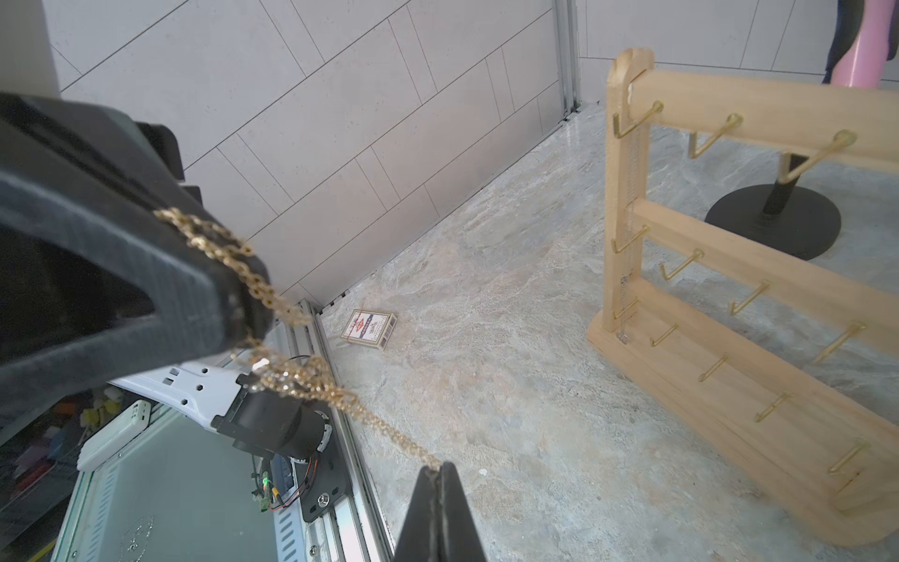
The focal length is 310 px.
Let's figure out how wide the small printed box is.
Answer:
The small printed box: about 57 mm.
Checking: how far is the small printed box from my camera right now?
Answer:
The depth is 553 mm.
From this vantage point, how far off is the black stand at (782, 215)?
Answer:
The depth is 372 mm.
